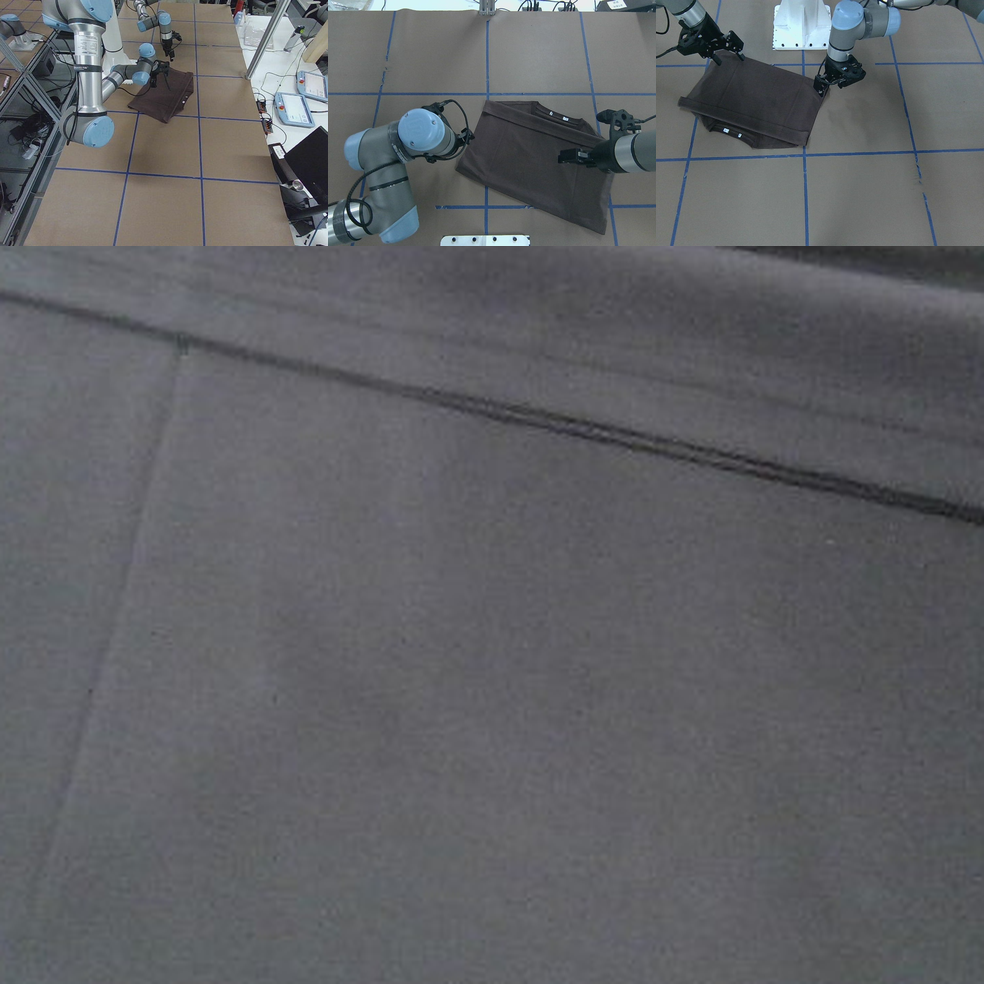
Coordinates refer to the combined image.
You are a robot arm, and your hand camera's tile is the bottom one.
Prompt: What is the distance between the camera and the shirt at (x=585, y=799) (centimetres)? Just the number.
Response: 30.7

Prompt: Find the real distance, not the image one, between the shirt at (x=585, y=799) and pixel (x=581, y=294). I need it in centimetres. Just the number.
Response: 12.9

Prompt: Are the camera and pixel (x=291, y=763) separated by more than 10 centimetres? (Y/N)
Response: Y.

